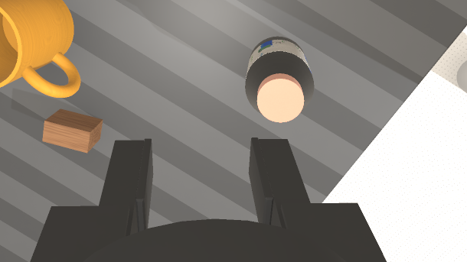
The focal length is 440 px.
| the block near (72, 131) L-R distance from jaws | left: 4 inches |
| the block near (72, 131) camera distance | 15 inches |
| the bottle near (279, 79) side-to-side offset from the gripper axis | right: 2 inches |
